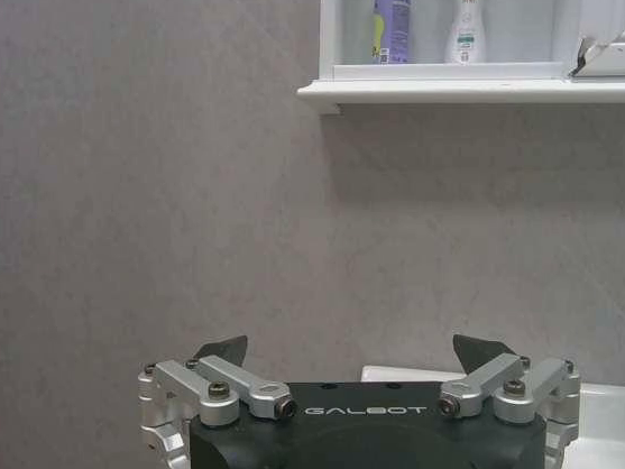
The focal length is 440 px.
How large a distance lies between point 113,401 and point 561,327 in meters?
0.732

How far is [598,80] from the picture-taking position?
452 millimetres

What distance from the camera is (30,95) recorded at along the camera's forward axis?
723mm

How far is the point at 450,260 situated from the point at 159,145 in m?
0.470

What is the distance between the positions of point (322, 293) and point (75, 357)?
45.8 cm

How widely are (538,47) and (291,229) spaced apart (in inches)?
16.13

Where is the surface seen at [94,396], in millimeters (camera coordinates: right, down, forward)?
(-381, 285, 777)

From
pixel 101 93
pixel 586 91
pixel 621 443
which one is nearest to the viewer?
pixel 586 91

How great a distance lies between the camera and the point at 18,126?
2.408ft

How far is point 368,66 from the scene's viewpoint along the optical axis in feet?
1.680

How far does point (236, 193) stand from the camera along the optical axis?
2.210 feet

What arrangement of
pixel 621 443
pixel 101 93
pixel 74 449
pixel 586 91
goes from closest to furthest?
pixel 586 91
pixel 621 443
pixel 101 93
pixel 74 449

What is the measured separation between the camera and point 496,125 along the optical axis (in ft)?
1.908

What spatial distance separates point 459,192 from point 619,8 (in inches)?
10.34

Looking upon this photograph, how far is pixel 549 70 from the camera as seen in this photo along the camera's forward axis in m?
0.469

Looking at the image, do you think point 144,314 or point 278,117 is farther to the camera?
point 144,314

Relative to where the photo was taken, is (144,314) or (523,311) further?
(144,314)

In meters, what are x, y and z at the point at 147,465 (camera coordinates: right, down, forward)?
(-0.291, 0.408, 0.777)

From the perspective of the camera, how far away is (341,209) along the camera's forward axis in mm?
642

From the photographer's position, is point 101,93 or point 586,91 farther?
point 101,93

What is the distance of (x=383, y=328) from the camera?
65.0 centimetres

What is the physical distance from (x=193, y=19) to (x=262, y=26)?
0.105m

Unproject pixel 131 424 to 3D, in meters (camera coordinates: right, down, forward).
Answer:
(-0.315, 0.333, 0.771)
